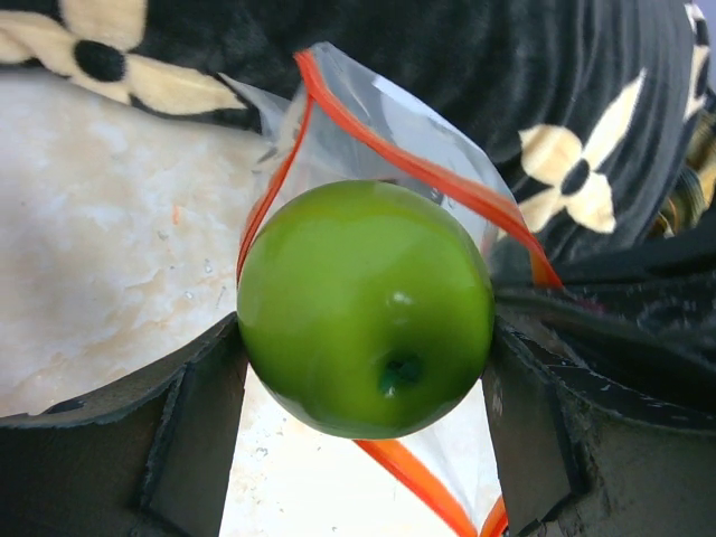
Distance, please: fingertips to the green apple. Give it in m. -> 0.047 metres
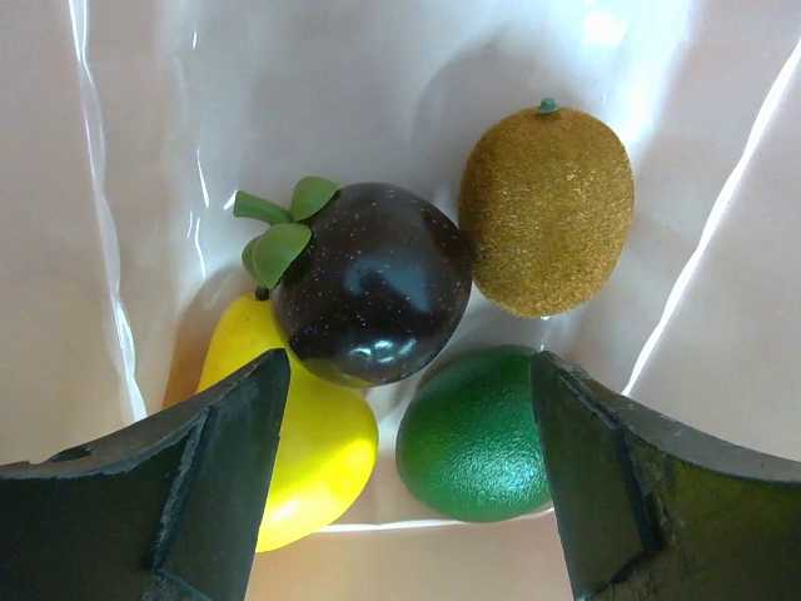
Distance, please: fingertips to the brown fuzzy fruit seen at <547, 209>. Give it in m. -> 0.063 metres
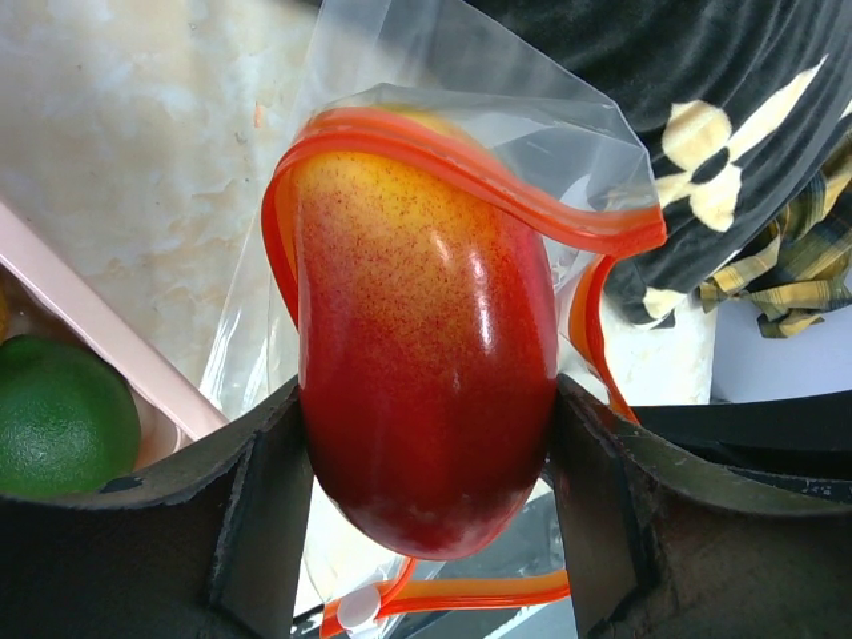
Distance, please: fingertips to the red-orange zipper strip seen at <453, 160>. Give it in m. -> 0.072 metres
